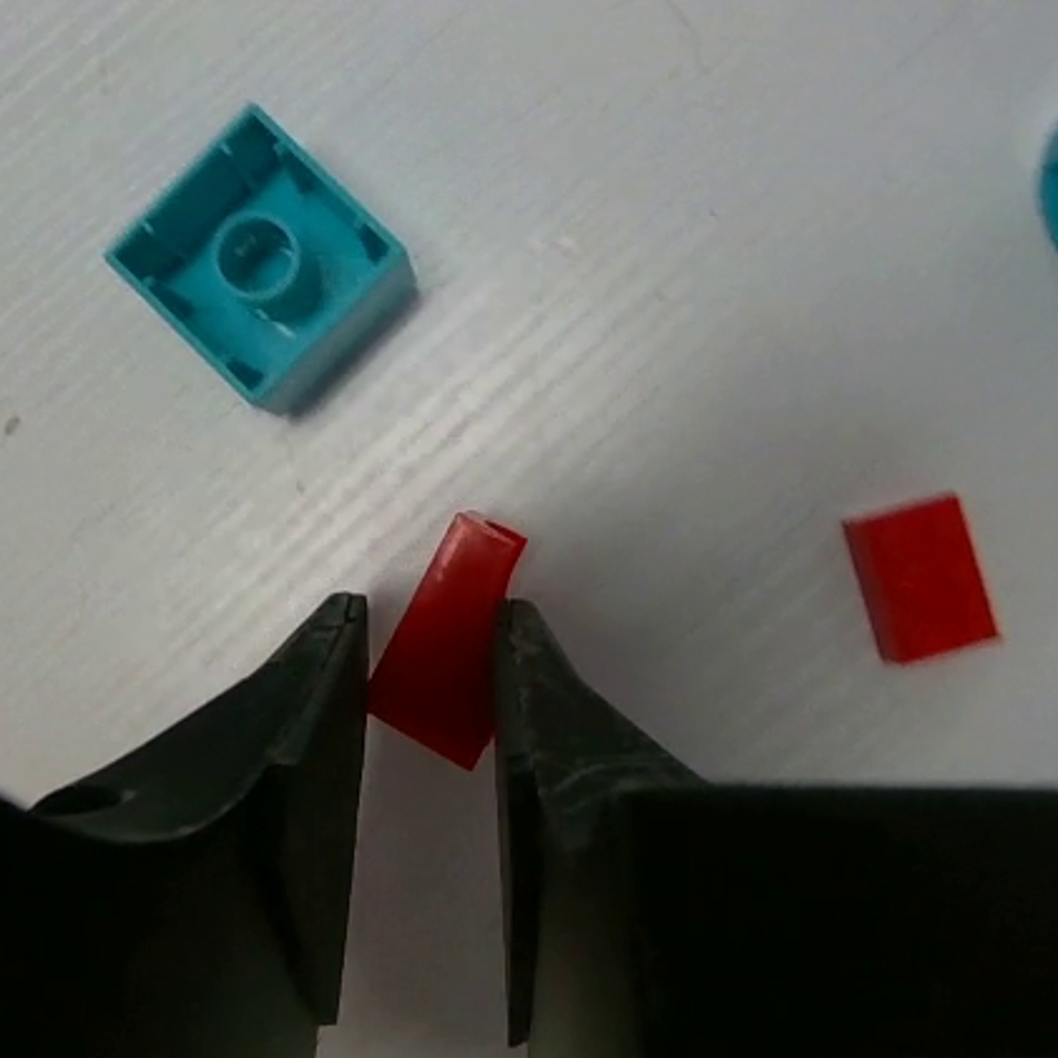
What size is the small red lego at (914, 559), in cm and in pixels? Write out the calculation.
True span ≈ 2.3 cm
Edges: (900, 508), (942, 653)
Span in pixels = √((942 - 900)² + (653 - 508)²) = 151 px
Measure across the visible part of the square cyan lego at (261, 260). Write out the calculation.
True span ≈ 3.7 cm
Edges: (180, 179), (356, 355)
Span in pixels = √((356 - 180)² + (355 - 179)²) = 249 px
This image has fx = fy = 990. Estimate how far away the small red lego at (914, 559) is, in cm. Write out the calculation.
Distance = focal length · true span / span in pixels = 990 · 2.3 / 151 = 15.1 cm
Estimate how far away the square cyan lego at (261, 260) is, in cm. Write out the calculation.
Distance = focal length · true span / span in pixels = 990 · 3.7 / 249 = 14.7 cm
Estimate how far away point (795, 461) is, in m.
0.161
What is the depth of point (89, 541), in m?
0.164
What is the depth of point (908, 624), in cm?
15.2
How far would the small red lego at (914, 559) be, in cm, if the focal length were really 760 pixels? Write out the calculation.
Distance = focal length · true span / span in pixels = 760 · 2.3 / 151 = 11.6 cm
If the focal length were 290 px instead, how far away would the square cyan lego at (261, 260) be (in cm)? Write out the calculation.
Distance = focal length · true span / span in pixels = 290 · 3.7 / 249 = 4.3 cm
